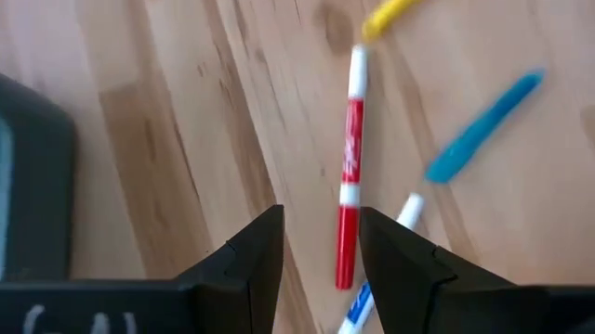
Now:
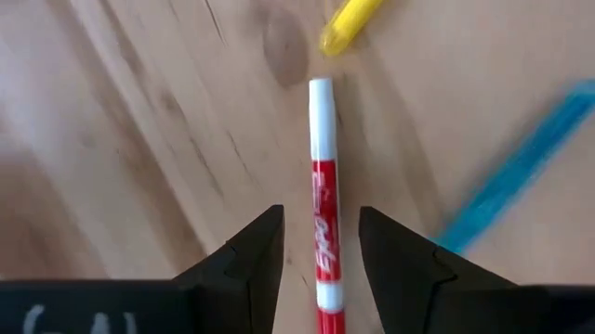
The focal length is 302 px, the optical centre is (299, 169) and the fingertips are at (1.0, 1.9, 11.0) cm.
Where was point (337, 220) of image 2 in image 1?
[361, 138]
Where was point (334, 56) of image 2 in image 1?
[369, 39]
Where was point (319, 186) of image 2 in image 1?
[351, 113]
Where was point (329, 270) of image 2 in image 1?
[351, 174]
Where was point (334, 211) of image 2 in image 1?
[359, 131]
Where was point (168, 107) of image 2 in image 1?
[259, 59]
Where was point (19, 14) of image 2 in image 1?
out of view
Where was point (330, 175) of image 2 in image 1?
[359, 107]
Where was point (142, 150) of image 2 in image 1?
[235, 83]
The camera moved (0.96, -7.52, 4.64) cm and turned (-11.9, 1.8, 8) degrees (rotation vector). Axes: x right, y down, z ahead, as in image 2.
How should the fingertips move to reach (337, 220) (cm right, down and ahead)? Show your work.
Match in image 1: (361, 138)
Lens distortion: small
With the camera's turn undone = (361, 138) rotated by (11.9, -1.8, -8) degrees = (344, 65)
Shift in y = 65 − 220 = -155 px
Pixels from centre = 65 − 169 = -104 px
Depth = (focal length × move down − pixels from centre × move ahead) / shift = (302 × (-7.52) − (-104) × 4.64) / (-155) = (-2271.04 − (-482.56)) / (-155) = -1788.48 / (-155) = 11.5 cm
Right of the camera = (x − centre x) × depth / focal length = (337 − 299) × 11.5 / 302 = 1.4 cm
Down from the camera = (y − centre y) × depth / focal length = (220 − 169) × 11.5 / 302 = 1.9 cm
From the fingertips = (right, down, depth) − fingertips = (1.4, 1.9, 11.5) − (1.0, 1.9, 11.0) = (0.4, 0.0, 0.5) cm
Is that point where the fingertips would close? maybe
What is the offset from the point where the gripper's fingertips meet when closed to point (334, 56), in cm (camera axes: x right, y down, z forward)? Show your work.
Match in image 1: (369, 39)
Lens distortion: small
With the camera's turn undone = (369, 39) rotated by (11.9, -1.8, -8) degrees = (342, -52)
Shift in y = -52 − 56 = -108 px
Pixels from centre = -52 − 169 = -221 px
Depth = (focal length × move down − pixels from centre × move ahead) / shift = (302 × (-7.52) − (-221) × 4.64) / (-108) = (-2271.04 − (-1025.44)) / (-108) = -1245.6 / (-108) = 11.5 cm
Right of the camera = (x − centre x) × depth / focal length = (334 − 299) × 11.5 / 302 = 1.3 cm
Down from the camera = (y − centre y) × depth / focal length = (56 − 169) × 11.5 / 302 = -4.3 cm
From the fingertips = (right, down, depth) − fingertips = (1.3, -4.3, 11.5) − (1.0, 1.9, 11.0) = (0.3, -6.2, 0.5) cm
Is that point where the fingertips would close? no
